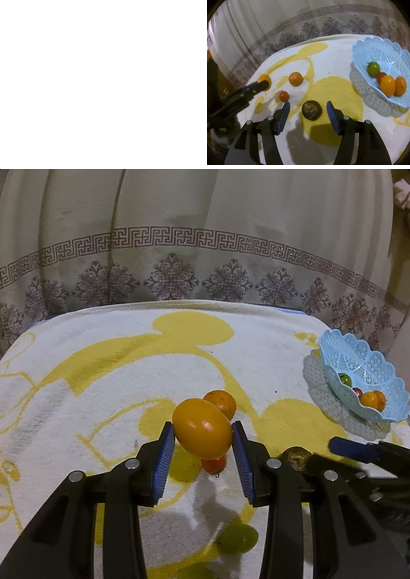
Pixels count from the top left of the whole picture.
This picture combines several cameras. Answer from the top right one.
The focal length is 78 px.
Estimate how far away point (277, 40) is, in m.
0.500
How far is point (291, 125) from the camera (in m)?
0.149
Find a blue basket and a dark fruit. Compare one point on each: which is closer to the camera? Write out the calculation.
Blue basket: pixel (365, 51), depth ≈ 15.5 cm
Dark fruit: pixel (312, 112), depth ≈ 13.2 cm
Depths: 13.2 < 15.5
Answer: dark fruit
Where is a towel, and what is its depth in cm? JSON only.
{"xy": [333, 53], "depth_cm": 25.0}
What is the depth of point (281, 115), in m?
0.083
